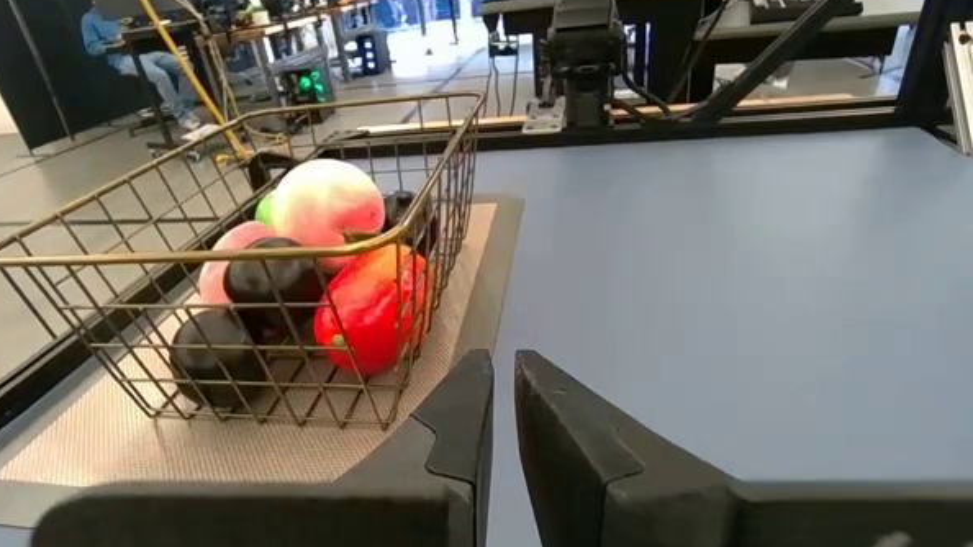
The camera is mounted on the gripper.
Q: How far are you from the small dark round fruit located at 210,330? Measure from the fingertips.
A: Something like 25.2 centimeters.
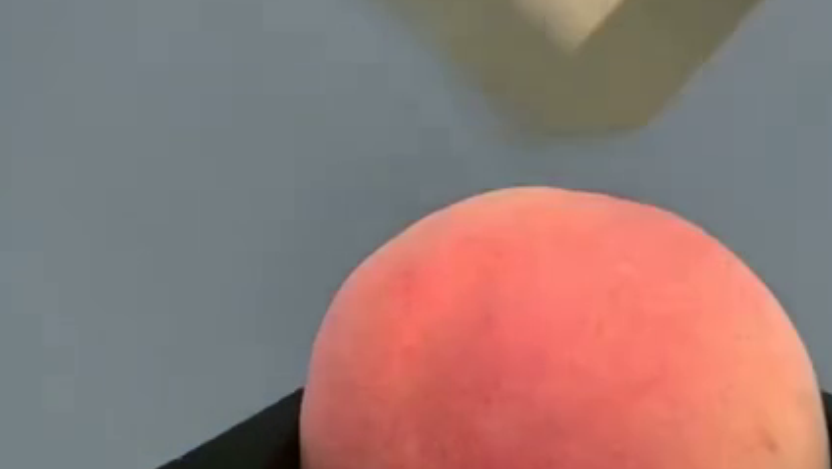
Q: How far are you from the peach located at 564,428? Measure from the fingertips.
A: Something like 3.9 centimeters.
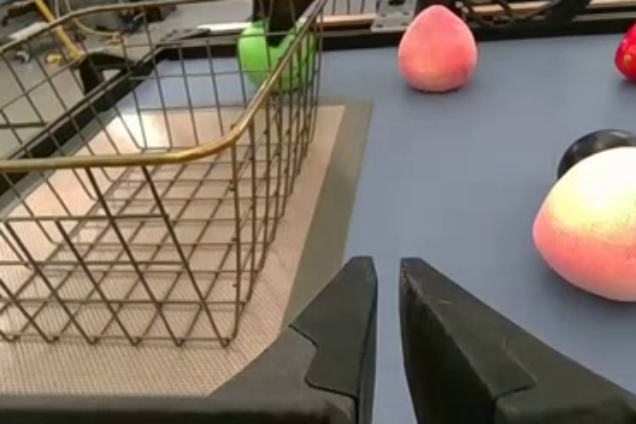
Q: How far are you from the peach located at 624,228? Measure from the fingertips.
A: Something like 19.8 centimeters.
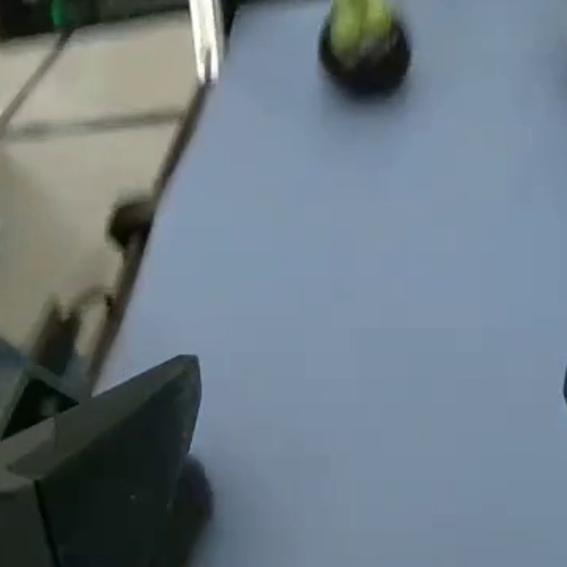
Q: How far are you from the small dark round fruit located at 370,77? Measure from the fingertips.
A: Something like 26.9 centimeters.
